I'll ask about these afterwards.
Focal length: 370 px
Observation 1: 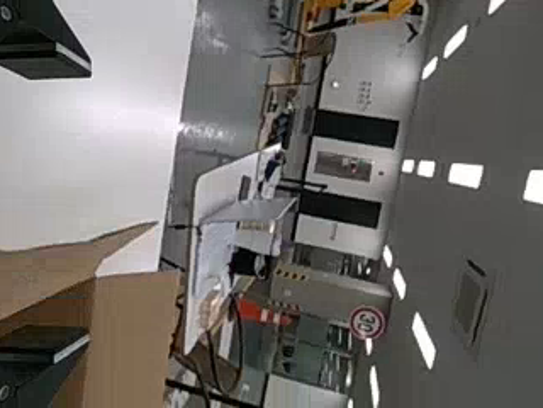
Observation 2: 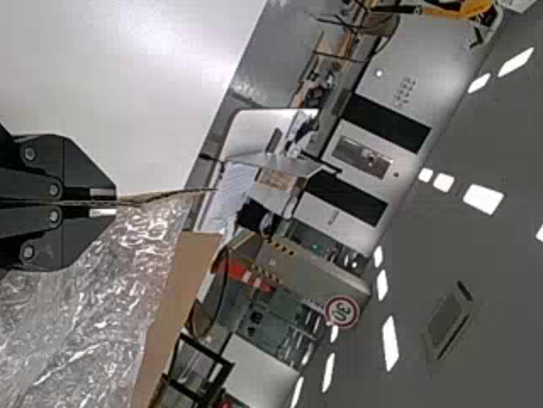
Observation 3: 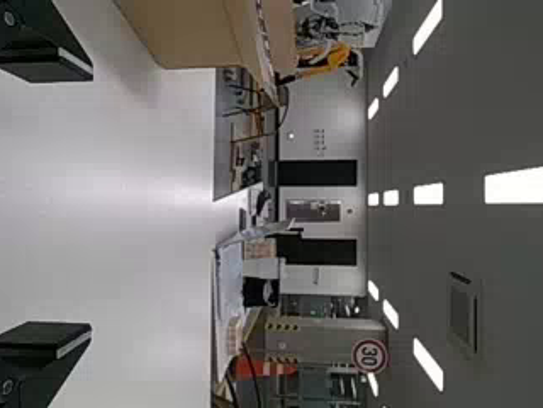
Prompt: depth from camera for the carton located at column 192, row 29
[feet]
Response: 1.3 feet

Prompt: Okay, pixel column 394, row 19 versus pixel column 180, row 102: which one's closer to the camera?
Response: Pixel column 180, row 102

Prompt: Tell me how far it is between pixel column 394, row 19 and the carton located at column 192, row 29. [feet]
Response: 27.4 feet

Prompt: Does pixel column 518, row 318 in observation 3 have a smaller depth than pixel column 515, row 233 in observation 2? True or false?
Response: True

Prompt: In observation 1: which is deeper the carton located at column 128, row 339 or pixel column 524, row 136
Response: Pixel column 524, row 136

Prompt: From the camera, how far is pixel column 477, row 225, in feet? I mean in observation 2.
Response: 15.1 feet

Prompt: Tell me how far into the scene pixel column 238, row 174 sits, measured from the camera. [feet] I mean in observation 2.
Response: 3.9 feet

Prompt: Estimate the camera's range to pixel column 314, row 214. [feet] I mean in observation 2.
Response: 35.6 feet

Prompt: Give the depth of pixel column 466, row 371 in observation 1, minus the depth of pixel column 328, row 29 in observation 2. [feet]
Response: -2.0 feet

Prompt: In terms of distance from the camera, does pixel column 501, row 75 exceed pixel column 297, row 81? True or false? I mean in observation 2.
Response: True

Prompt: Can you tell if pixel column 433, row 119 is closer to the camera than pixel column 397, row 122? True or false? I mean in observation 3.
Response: True

